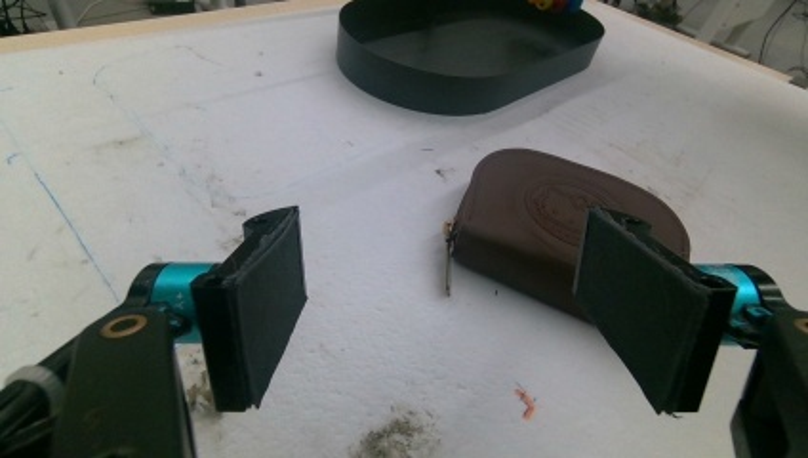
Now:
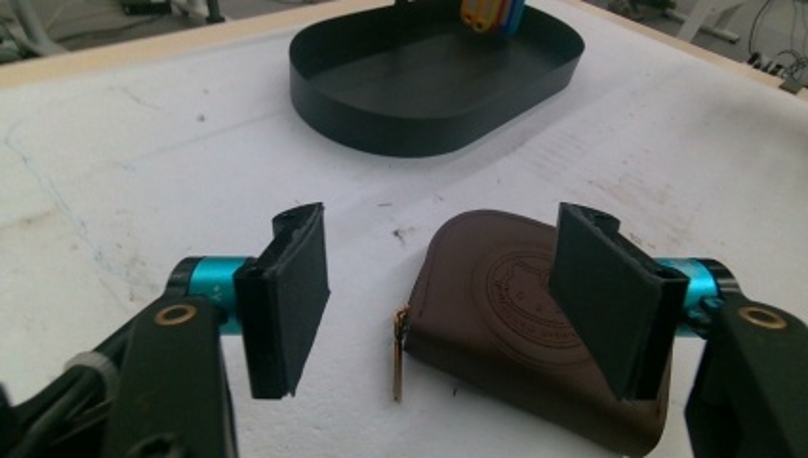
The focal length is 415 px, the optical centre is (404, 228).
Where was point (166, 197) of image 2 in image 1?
[235, 132]
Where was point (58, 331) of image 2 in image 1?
[155, 224]
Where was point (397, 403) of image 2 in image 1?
[447, 296]
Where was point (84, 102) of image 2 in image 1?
[156, 55]
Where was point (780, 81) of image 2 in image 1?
[789, 77]
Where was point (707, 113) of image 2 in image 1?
[719, 97]
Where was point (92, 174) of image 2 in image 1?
[169, 111]
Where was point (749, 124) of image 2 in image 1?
[759, 109]
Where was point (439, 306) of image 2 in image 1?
[485, 214]
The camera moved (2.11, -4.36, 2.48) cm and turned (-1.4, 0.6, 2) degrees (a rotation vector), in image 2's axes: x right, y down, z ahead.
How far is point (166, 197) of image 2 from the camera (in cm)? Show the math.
Same point in image 1: (235, 132)
Lens distortion: small
With the camera's turn undone = (235, 132) rotated by (1.4, -0.6, -2) degrees = (225, 127)
Disparity in y = 127 - 197 = -70 px
Pixels from centre = 127 - 228 = -101 px
Depth = (focal length × move down - pixels from centre × move ahead) / disparity = (415 × (-4.36) - (-101) × 2.48) / (-70) = (-1809.4 - (-250.48)) / (-70) = -1558.92 / (-70) = 22.3 cm
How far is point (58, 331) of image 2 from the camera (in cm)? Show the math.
Same point in image 1: (155, 224)
Lens distortion: small
With the camera's turn undone = (155, 224) rotated by (1.4, -0.6, -2) degrees = (149, 223)
Disparity in y = 223 - 331 = -108 px
Pixels from centre = 223 - 228 = -5 px
Depth = (focal length × move down - pixels from centre × move ahead) / disparity = (415 × (-4.36) - (-5) × 2.48) / (-108) = (-1809.4 - (-12.4)) / (-108) = -1797 / (-108) = 16.6 cm
